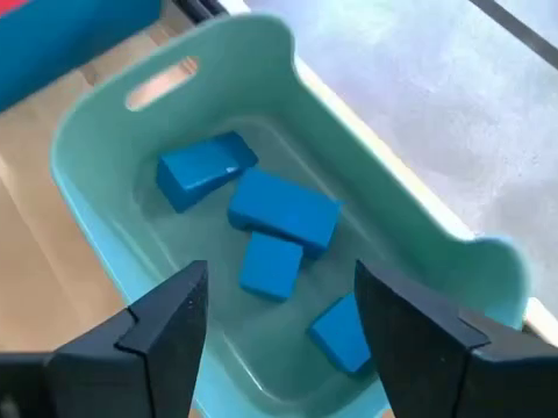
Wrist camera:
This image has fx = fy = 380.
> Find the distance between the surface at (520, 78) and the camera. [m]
1.384 metres
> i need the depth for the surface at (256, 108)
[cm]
26.0 centimetres
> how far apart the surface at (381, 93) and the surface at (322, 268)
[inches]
48.0 inches
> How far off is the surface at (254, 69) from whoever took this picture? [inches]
9.1 inches
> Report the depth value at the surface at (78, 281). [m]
0.230 metres
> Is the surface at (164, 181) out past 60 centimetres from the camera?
No
